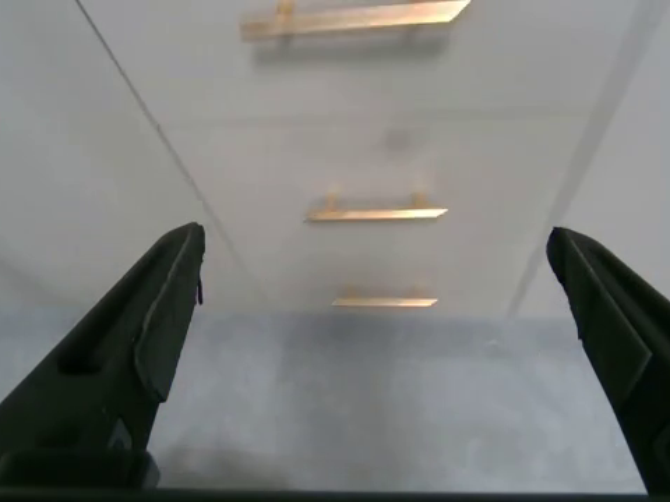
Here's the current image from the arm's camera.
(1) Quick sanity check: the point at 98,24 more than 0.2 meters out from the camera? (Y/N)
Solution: Y.
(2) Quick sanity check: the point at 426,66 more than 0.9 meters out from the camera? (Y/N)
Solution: N.
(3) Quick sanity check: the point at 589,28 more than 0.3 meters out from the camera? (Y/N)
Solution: Y.
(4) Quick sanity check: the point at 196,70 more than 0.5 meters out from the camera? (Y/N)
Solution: N.
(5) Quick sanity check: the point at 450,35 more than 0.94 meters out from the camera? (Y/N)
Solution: N.
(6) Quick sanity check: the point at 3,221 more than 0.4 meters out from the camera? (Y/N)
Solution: Y.
